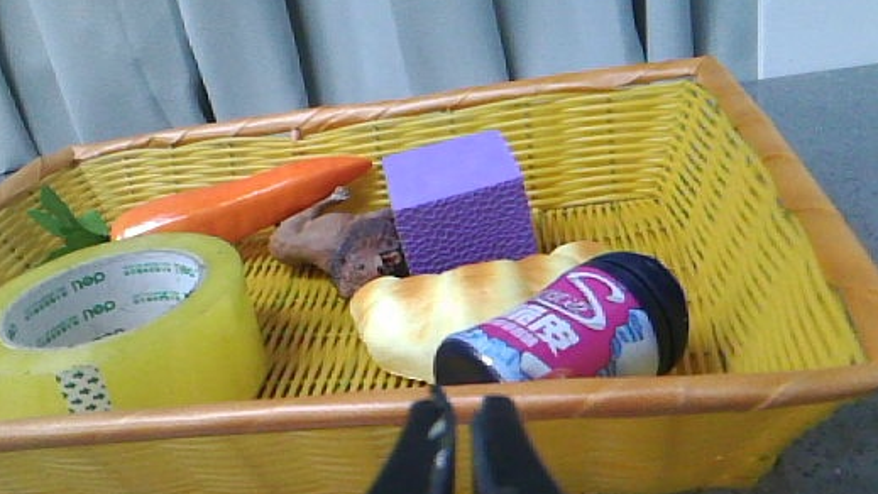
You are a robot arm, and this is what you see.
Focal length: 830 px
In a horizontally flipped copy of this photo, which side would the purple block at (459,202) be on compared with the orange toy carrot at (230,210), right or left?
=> left
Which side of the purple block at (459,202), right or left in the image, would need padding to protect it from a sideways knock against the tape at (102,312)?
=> left
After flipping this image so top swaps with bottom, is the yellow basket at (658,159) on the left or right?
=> right
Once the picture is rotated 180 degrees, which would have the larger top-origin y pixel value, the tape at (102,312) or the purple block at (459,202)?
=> the purple block
